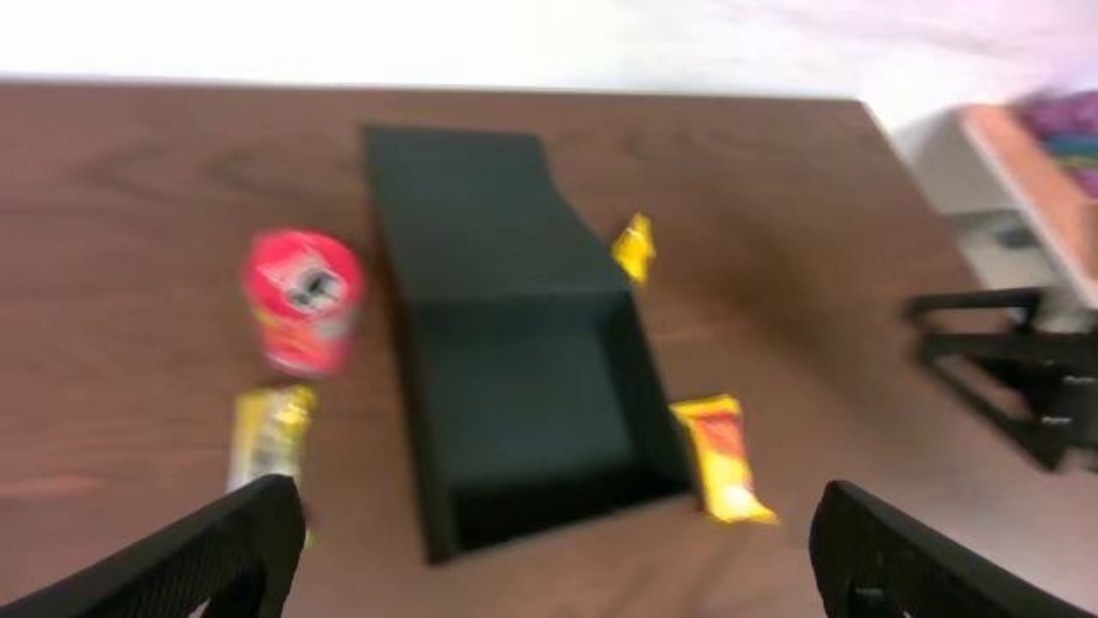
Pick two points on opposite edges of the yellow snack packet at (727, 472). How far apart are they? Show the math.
Real span ≈ 11.1 cm
Endpoints: (703, 401), (743, 519)
Span in pixels = √((743 - 703)² + (519 - 401)²) = 125 px
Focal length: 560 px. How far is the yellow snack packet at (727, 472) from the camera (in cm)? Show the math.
Depth = focal length × real span / span in pixels = 560 × 11.1 / 125 = 49.7 cm
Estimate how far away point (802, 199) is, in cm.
78.1
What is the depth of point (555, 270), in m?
0.473
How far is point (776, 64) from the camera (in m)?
0.809
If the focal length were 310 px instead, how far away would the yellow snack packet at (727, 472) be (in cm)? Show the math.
Depth = focal length × real span / span in pixels = 310 × 11.1 / 125 = 27.5 cm
